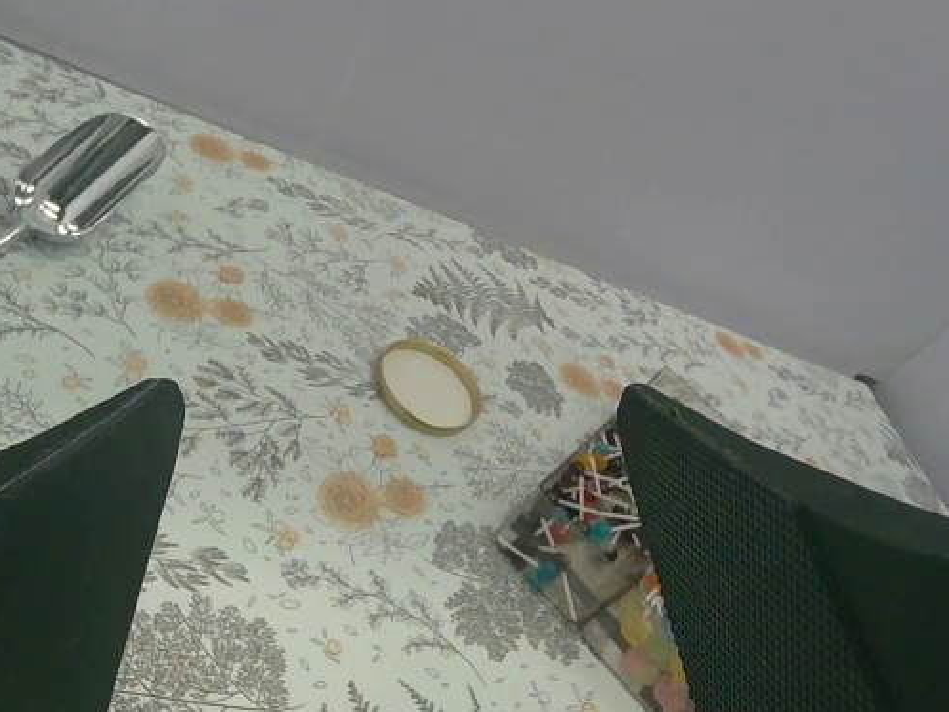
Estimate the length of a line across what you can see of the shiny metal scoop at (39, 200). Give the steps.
Real span ≈ 5.2 cm
Edges: (20, 175), (70, 239)
Span in the image = √((70 − 20)² + (239 − 175)²) = 81 px
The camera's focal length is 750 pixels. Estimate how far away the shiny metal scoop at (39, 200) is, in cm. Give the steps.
Distance = focal length × real span ÷ span in the image = 750 × 5.2 ÷ 81 = 48.1 cm
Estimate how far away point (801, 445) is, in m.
0.77
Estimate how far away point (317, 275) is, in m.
0.61
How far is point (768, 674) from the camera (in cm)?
8.8
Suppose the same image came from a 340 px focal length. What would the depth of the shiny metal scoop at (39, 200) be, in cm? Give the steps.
Distance = focal length × real span ÷ span in the image = 340 × 5.2 ÷ 81 = 21.8 cm
